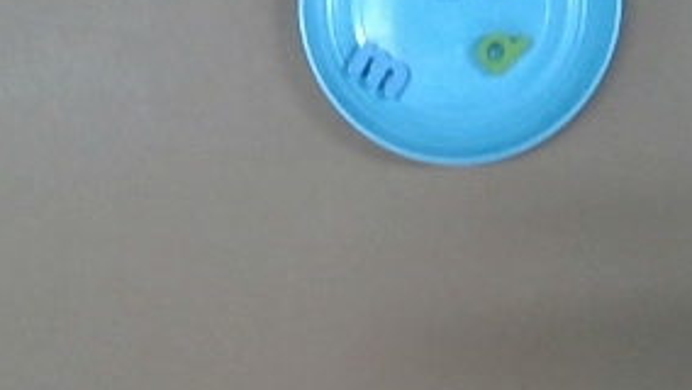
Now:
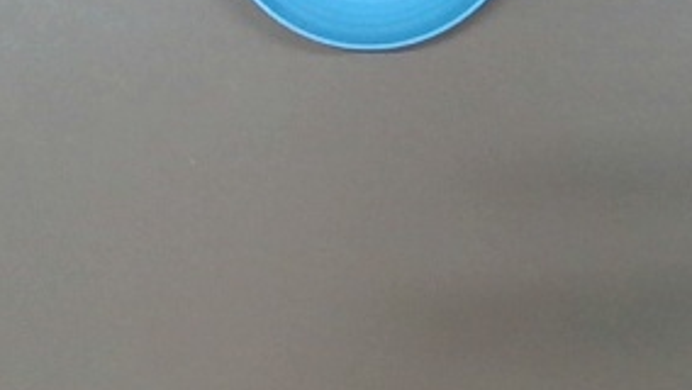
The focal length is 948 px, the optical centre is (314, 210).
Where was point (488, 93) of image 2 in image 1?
[579, 201]
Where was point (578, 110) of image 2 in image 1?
[671, 216]
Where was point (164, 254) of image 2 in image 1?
[260, 366]
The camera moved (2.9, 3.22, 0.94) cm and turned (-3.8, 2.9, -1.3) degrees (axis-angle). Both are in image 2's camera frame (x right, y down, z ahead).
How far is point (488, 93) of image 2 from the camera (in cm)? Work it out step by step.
Same point in image 1: (579, 201)
Lens distortion: small
With the camera's turn undone = (579, 201) rotated by (3.8, -2.9, 1.3) degrees = (529, 144)
Shift in y = 144 − 93 = 51 px
Pixels from centre = 144 − 210 = -66 px
Depth = (focal length × move down − pixels from centre × move ahead) / shift = (948 × 3.22 − (-66) × 0.94) / 51 = (3052.56 − (-62.04)) / 51 = 3114.6 / 51 = 61.1 cm
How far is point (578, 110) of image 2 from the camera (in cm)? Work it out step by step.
Same point in image 1: (671, 216)
Lens distortion: small
With the camera's turn undone = (671, 216) rotated by (3.8, -2.9, 1.3) degrees = (618, 161)
Shift in y = 161 − 110 = 51 px
Pixels from centre = 161 − 210 = -49 px
Depth = (focal length × move down − pixels from centre × move ahead) / shift = (948 × 3.22 − (-49) × 0.94) / 51 = (3052.56 − (-46.06)) / 51 = 3098.62 / 51 = 60.8 cm
